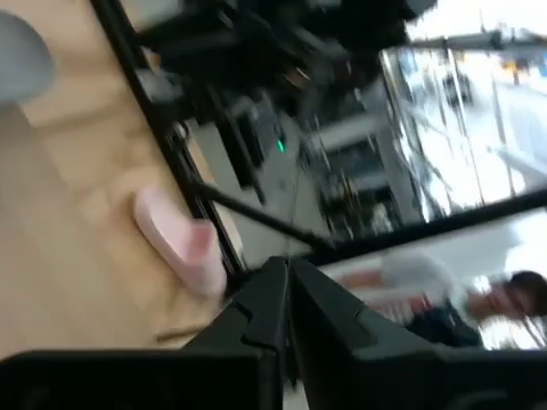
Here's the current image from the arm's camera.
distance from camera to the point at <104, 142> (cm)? about 52.3 centimetres
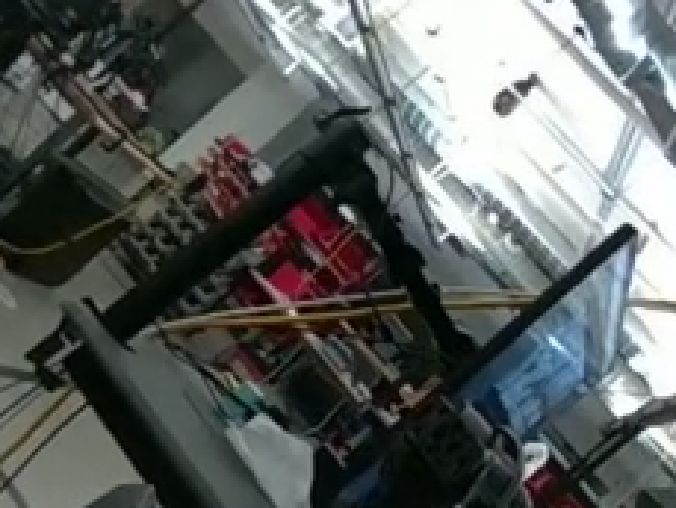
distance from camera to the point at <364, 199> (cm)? about 121.9 centimetres
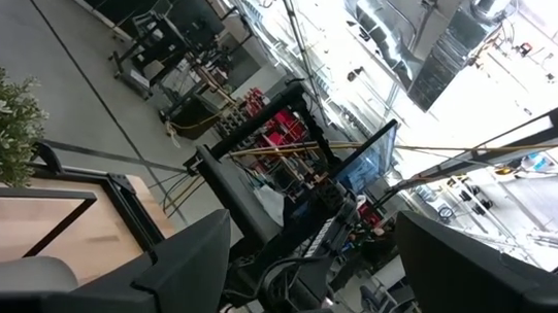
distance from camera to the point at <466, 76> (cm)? about 315.5 centimetres
